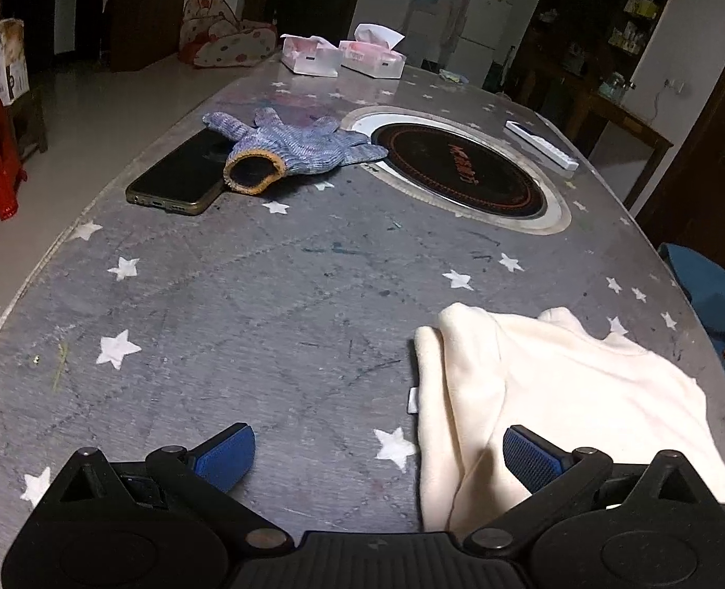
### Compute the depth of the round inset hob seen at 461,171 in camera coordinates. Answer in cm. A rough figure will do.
44

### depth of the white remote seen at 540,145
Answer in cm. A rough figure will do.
61

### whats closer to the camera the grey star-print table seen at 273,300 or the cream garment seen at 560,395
cream garment

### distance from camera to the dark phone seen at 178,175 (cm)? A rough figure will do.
29

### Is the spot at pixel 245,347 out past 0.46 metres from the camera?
nope

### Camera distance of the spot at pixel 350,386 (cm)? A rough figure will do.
20

